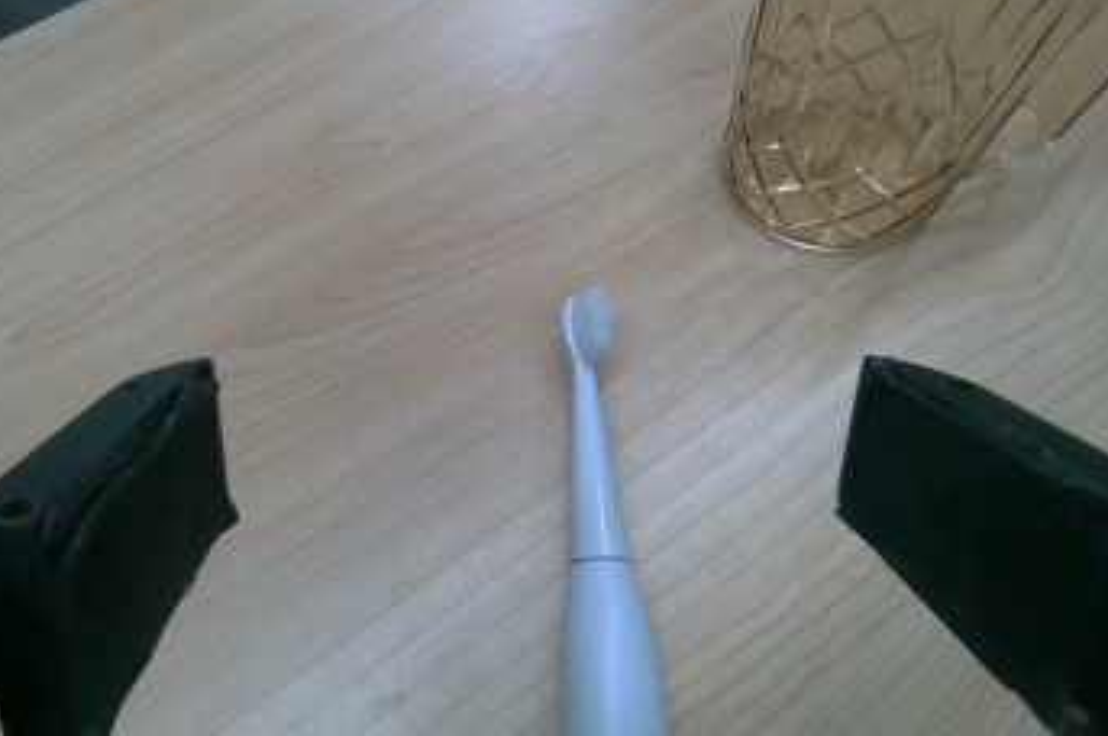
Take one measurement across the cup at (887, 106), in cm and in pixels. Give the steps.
True span: about 10.5 cm
Edges: (731, 106), (1087, 106)
Span in pixels = 1087 - 731 = 356 px
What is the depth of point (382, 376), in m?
0.228
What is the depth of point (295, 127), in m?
0.288
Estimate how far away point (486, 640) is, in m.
0.186
